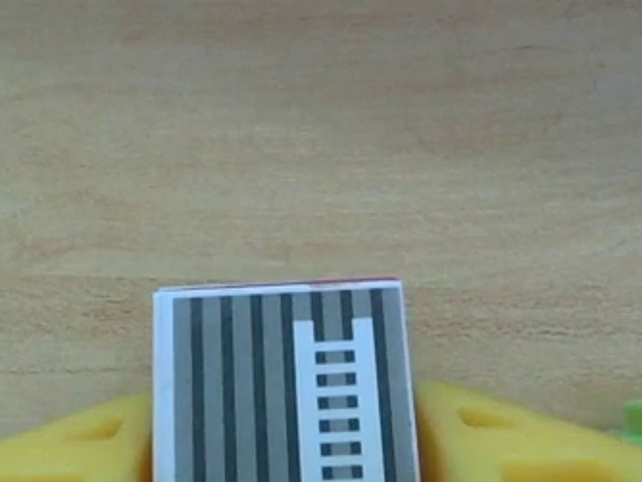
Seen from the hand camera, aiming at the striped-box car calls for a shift up.
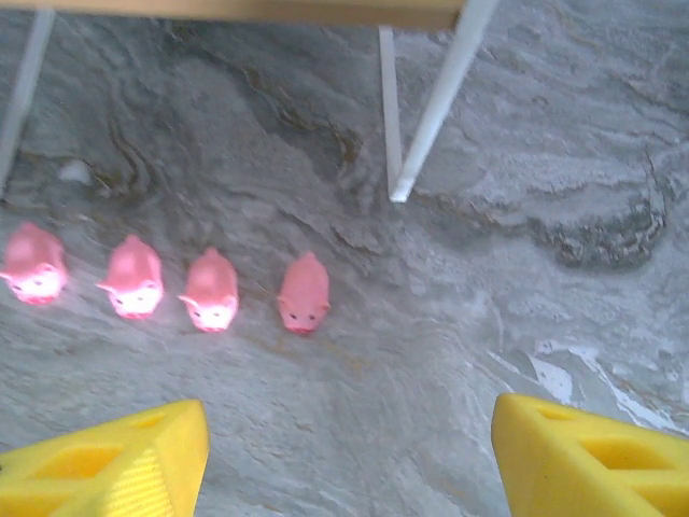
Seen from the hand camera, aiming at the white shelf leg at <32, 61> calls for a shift up.
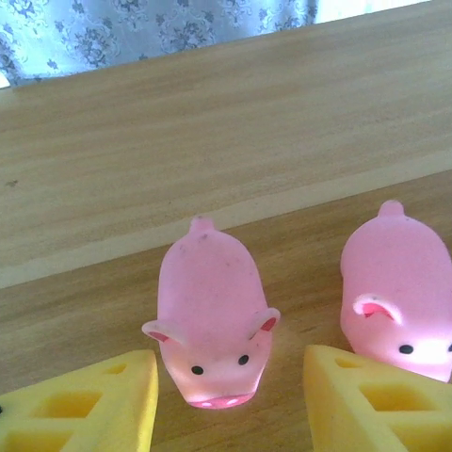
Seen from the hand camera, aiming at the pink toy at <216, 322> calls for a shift up.
